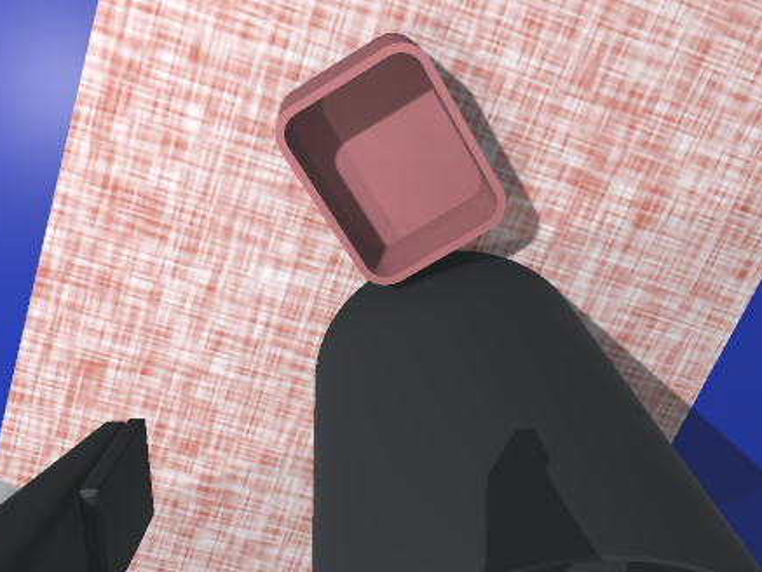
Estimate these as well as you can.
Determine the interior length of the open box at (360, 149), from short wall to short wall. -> 7.9 cm
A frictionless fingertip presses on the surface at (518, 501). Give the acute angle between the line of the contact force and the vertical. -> 90°
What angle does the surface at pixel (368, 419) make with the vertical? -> 0°
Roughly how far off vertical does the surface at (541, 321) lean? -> 0°
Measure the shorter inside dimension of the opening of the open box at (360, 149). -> 6.1 cm
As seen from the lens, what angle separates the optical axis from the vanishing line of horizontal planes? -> 67°
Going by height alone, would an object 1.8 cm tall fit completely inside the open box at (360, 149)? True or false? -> True
